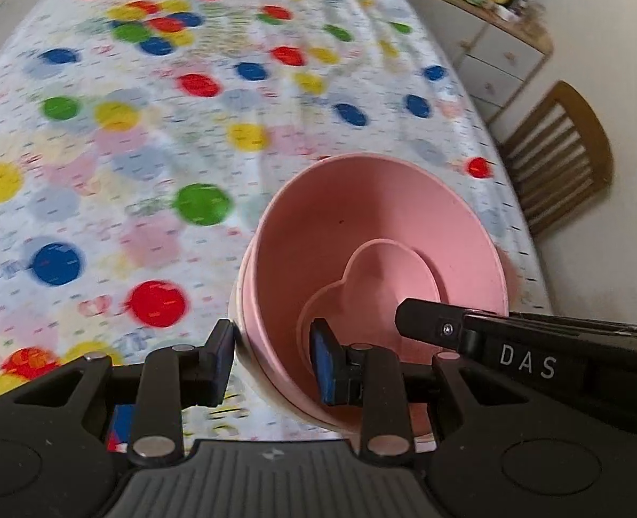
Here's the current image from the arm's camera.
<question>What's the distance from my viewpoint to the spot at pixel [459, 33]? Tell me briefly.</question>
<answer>Estimated at 38.5 inches.</answer>
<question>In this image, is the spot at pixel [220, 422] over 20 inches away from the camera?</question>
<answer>No</answer>
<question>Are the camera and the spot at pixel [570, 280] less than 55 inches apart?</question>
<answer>Yes</answer>
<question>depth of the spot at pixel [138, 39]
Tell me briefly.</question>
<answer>16.1 inches.</answer>
